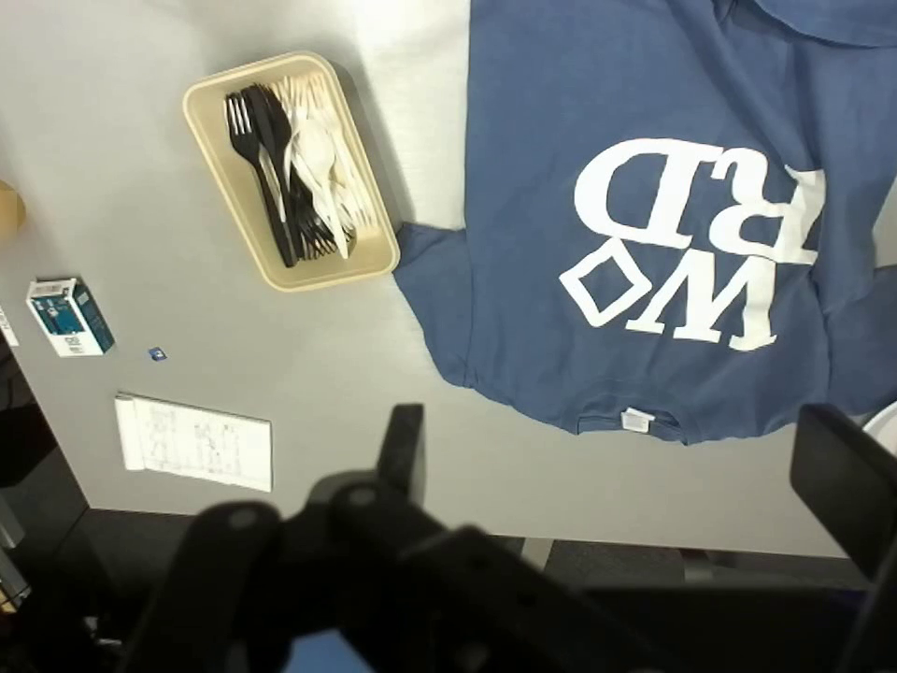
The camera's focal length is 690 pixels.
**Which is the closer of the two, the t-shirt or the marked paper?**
the t-shirt

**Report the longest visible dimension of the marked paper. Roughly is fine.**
217 millimetres

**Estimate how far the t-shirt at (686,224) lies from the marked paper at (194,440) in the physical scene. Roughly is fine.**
702 millimetres

